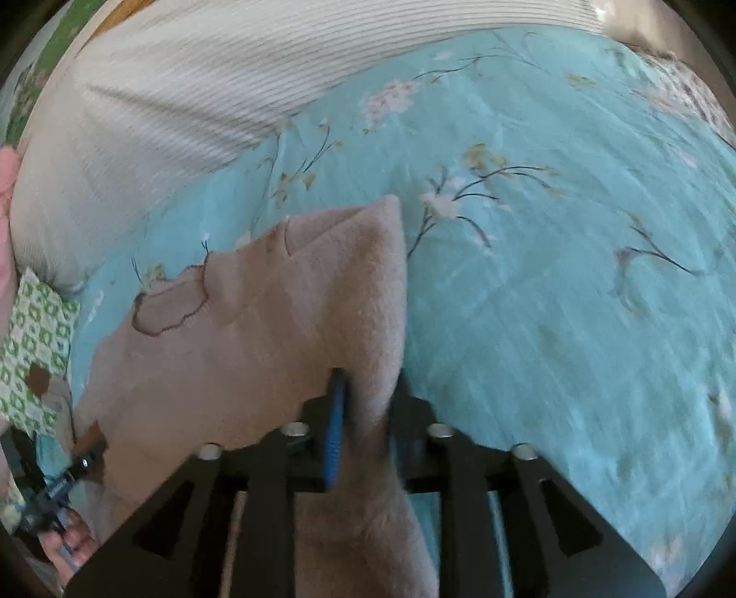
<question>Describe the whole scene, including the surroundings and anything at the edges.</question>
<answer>A brownish-pink garment lies on a turquoise sheet printed with flowering branches, with the black jaws of a gripper over it in the foreground. A ribbed whitish cushion or bolster runs along the top left. At the left edge are a green-and-white patterned item, something pink, and a hand holding another black device near the garment.</answer>
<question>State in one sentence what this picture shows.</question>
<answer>A gripper's black jaws are positioned at a brownish-pink garment spread on a bed-like surface, while a hand holds a second device at the lower left.</answer>
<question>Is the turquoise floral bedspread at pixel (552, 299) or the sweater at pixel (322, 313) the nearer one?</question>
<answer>The turquoise floral bedspread.</answer>
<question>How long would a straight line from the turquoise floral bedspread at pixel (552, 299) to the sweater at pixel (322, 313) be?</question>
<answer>12.0 cm.</answer>
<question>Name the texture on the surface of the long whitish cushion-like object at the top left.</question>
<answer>Ribbed, with fine parallel lines</answer>
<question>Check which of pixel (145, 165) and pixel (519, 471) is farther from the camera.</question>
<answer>Pixel (145, 165).</answer>
